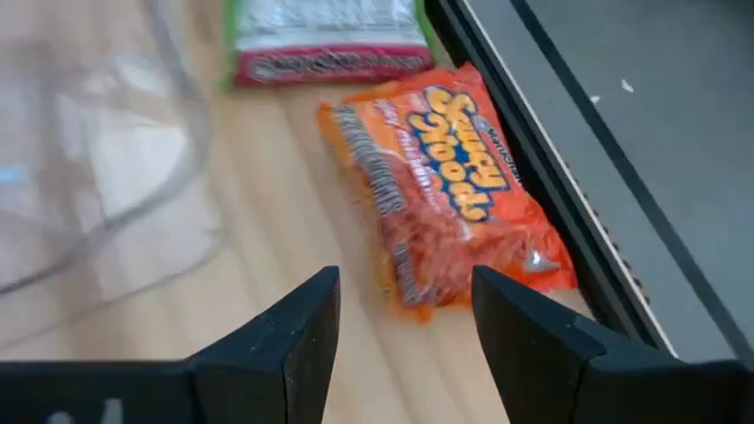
How far away along the pointing direction is the packet near 299,40 from the gripper fingertips? Tell me briefly.
Answer: 15.4 cm along the approach axis.
how far sideways is the packet near 299,40 from the tool tip
Tell me briefly.
Answer: Looks like 5.5 cm to the left.
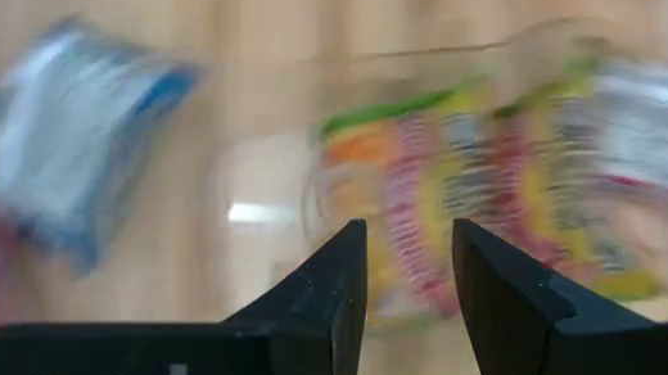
How far away along the pointing direction is the blue soy sauce Maruchan packet near 96,90 from the gripper fingertips? Tell me briefly.
Answer: 14.7 cm along the approach axis.
how far sideways is the blue soy sauce Maruchan packet near 96,90 from the tool tip
Tell me briefly.
Answer: Looks like 17.4 cm to the left.
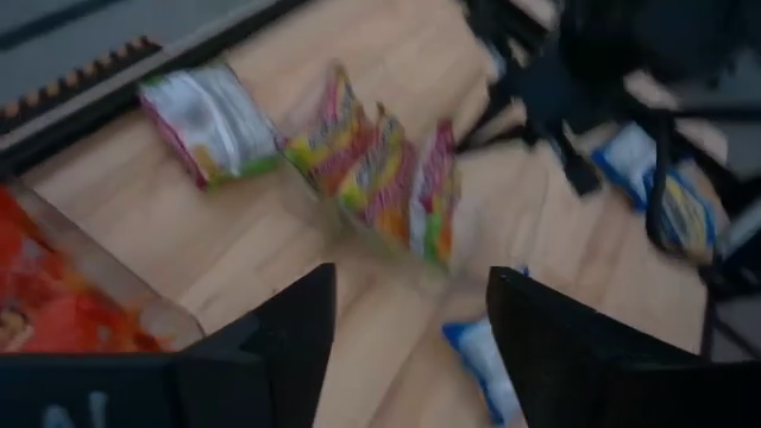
How far away along the pointing direction is the packet near 218,131 from the gripper fingertips? Tell me briefly.
Answer: 28.6 cm along the approach axis.
how far sideways is the packet near 218,131 from the tool tip
Tell me briefly.
Answer: Looks like 17.3 cm to the left.
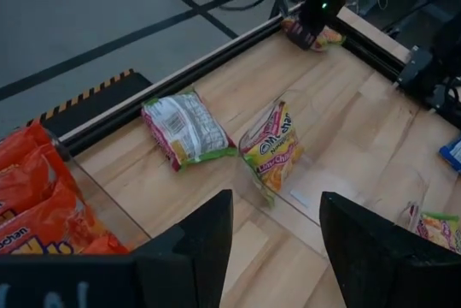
How far away along the pointing direction is the orange-red Maruchan packet near 6,153 from the gripper fingertips? Tell me briefly.
Answer: 16.5 cm along the approach axis.
how far sideways is the orange-red Maruchan packet near 6,153 from the tool tip
Tell me briefly.
Answer: Looks like 26.4 cm to the left.
